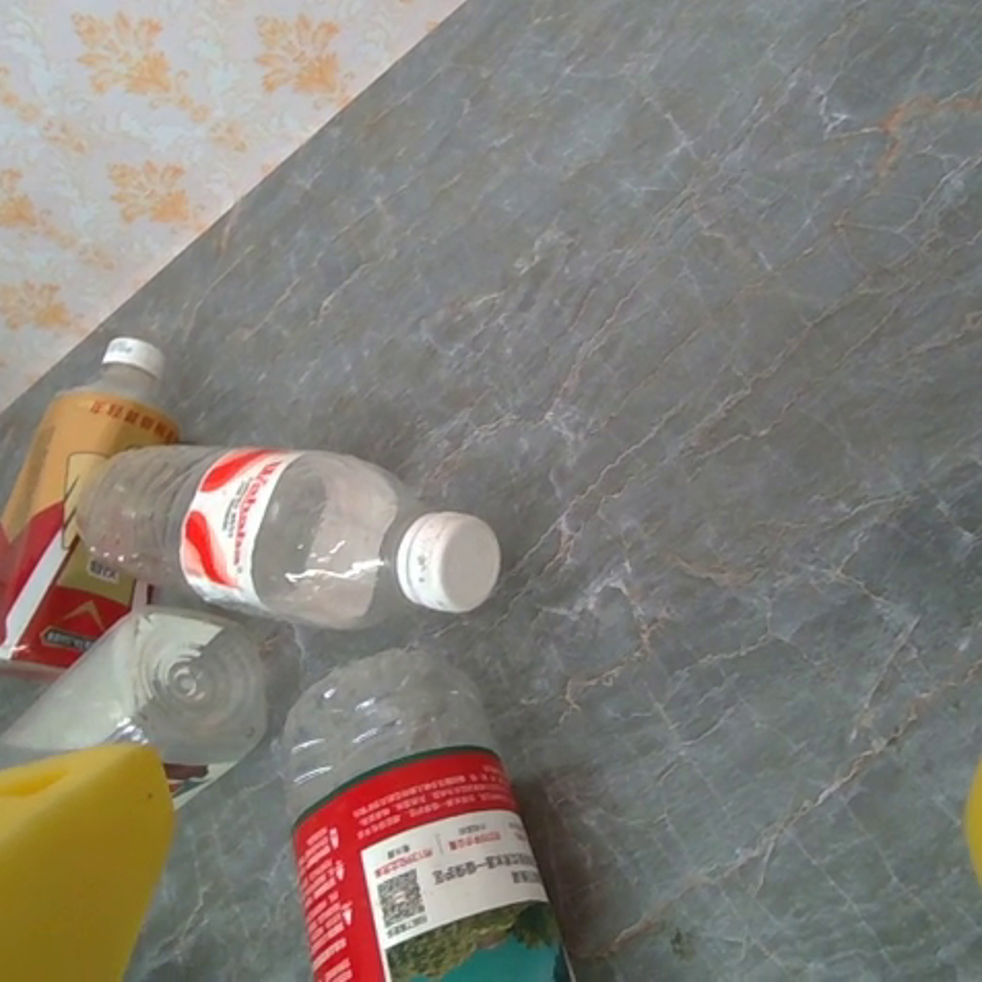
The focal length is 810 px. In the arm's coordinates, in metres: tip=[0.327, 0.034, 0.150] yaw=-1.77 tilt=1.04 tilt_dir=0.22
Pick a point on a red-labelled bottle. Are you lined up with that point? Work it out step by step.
Red-labelled bottle: at (423, 859)
Where the gripper would land, going straight down: (889, 827)
Offset right in the image ~ -0.102 m
Offset up in the image ~ -0.006 m
Image right, in the arm's axes = (cos(yaw), sin(yaw)) = (cos(-1.77), sin(-1.77)) = (-0.198, -0.980)
Image up, in the arm's axes = (-sin(yaw), cos(yaw)) = (0.980, -0.198)
Move = offset right * image right + offset up * image up = -0.102 * (-0.198, -0.980) + (-0.006) * (0.980, -0.198) = (0.014, 0.101) m
Target = tip + move = (0.327, 0.034) + (0.014, 0.101) = (0.341, 0.135) m
Length of the move = sqrt(0.014**2 + 0.101**2) = 0.102 m
Lined up (within 0.02 m)? 0.102 >= 0.02, so no
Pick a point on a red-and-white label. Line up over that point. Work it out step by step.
Red-and-white label: at (234, 529)
Where the gripper would land, going straight down: (889, 827)
Offset right in the image ~ -0.192 m
Offset up in the image ~ 0.100 m
Image right, in the arm's axes = (cos(yaw), sin(yaw)) = (cos(-1.77), sin(-1.77)) = (-0.198, -0.980)
Image up, in the arm's axes = (-sin(yaw), cos(yaw)) = (0.980, -0.198)
Move = offset right * image right + offset up * image up = -0.192 * (-0.198, -0.980) + 0.100 * (0.980, -0.198) = (0.136, 0.168) m
Target = tip + move = (0.327, 0.034) + (0.136, 0.168) = (0.463, 0.202) m
Length of the move = sqrt(0.136**2 + 0.168**2) = 0.216 m
Lined up already (within 0.02 m)? 0.216 >= 0.02, so no
